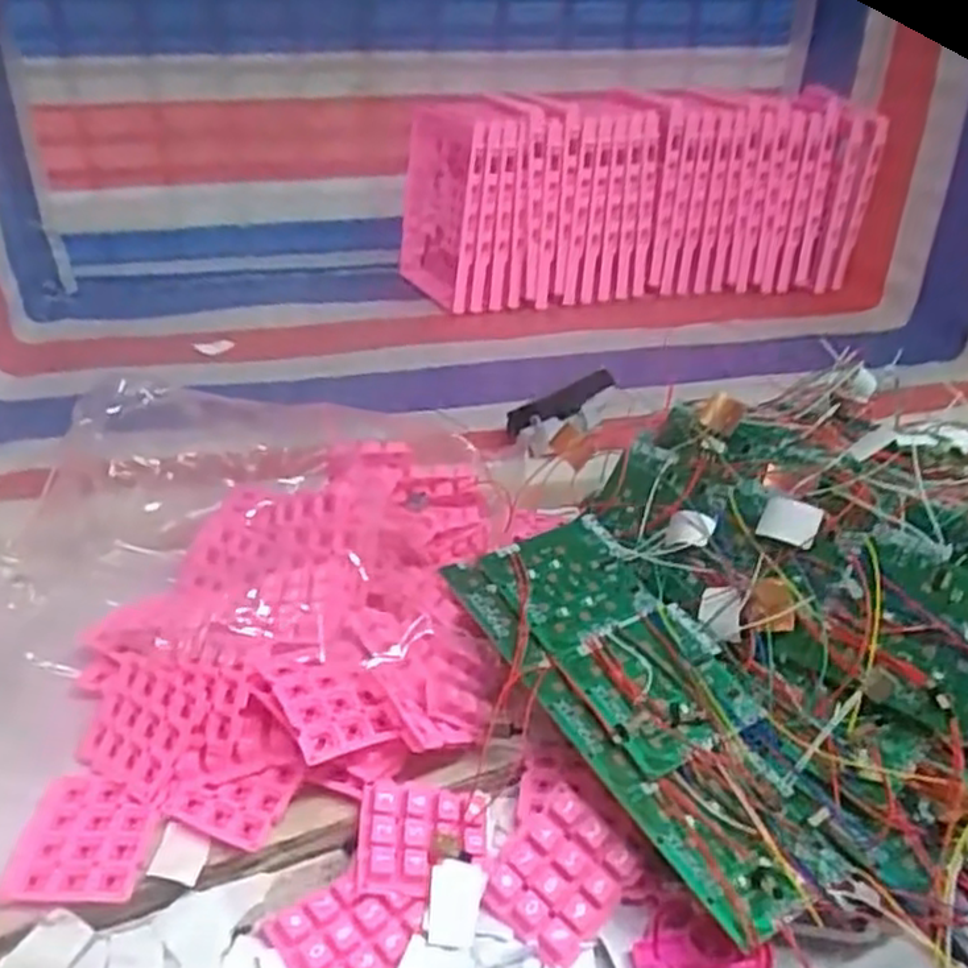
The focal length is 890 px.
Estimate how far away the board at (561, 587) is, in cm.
45.2
